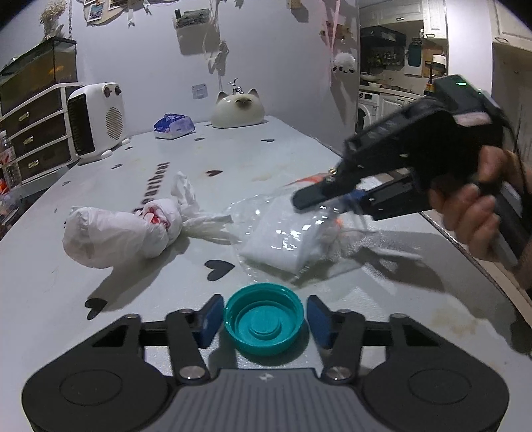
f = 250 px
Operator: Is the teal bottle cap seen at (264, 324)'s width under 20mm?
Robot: No
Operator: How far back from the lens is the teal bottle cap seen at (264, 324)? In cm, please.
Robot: 14.0cm
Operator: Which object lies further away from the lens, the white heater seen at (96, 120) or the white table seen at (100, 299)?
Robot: The white heater
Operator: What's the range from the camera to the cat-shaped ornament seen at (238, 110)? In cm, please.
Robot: 67.8cm
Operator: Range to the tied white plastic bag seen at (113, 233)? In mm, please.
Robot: 166mm
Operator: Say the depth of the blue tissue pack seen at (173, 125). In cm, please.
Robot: 63.6cm
